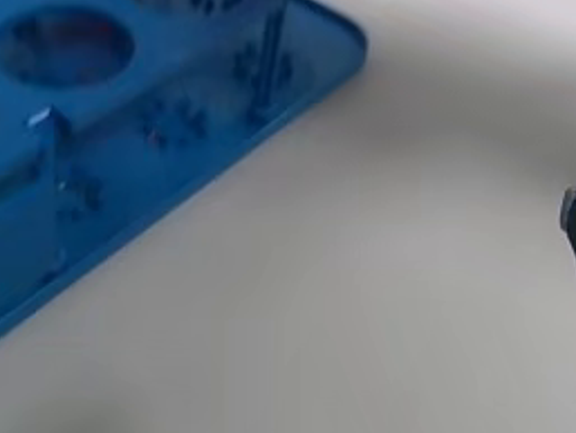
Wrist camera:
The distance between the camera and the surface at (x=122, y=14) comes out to 7.2 inches.
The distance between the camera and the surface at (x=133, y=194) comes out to 7.8 inches.
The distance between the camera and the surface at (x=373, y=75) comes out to 9.8 inches.
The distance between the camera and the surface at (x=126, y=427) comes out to 6.4 inches.
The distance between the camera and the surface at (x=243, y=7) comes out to 7.5 inches.
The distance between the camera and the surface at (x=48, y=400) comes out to 6.4 inches.
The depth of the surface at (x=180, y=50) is 7.0 inches.
